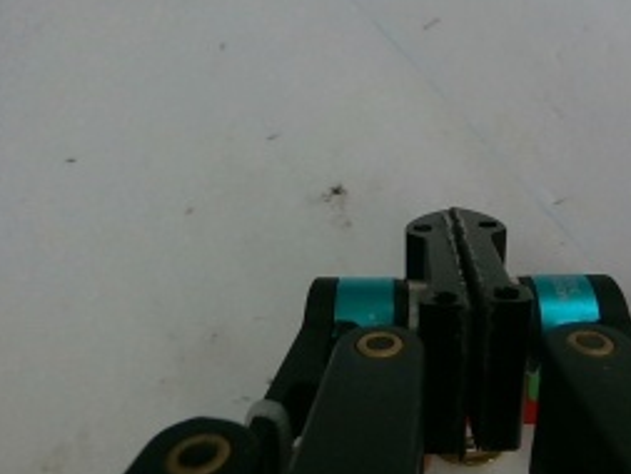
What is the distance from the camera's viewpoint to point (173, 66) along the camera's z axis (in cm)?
17.7

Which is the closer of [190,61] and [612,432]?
[612,432]

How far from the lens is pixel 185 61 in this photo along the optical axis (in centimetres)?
17.6

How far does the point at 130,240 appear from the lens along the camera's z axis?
0.162m

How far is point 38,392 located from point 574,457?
14.4 centimetres

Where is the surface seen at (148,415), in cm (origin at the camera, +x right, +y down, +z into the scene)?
(-4.2, 4.5, 14.5)

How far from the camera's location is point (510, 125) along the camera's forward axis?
0.135m

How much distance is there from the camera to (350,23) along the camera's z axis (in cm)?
16.0

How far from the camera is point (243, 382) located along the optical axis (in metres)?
0.139

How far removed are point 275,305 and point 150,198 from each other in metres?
0.052

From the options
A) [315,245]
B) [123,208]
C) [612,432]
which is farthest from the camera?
[123,208]

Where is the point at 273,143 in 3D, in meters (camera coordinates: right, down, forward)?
(-0.011, -0.026, 0.157)

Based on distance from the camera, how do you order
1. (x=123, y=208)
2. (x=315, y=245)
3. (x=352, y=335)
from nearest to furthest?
(x=352, y=335) < (x=315, y=245) < (x=123, y=208)

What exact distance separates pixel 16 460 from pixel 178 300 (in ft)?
0.191

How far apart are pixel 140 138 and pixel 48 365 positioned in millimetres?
69

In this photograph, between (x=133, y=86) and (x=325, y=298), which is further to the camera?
(x=133, y=86)

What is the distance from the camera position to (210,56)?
0.173 metres

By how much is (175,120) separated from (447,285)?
117 mm

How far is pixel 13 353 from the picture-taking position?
164 millimetres

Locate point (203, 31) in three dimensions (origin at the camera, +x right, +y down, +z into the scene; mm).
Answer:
(-35, -65, 177)

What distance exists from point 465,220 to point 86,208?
0.389 ft

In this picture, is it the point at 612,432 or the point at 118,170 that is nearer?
the point at 612,432

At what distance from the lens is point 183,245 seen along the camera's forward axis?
0.156 metres
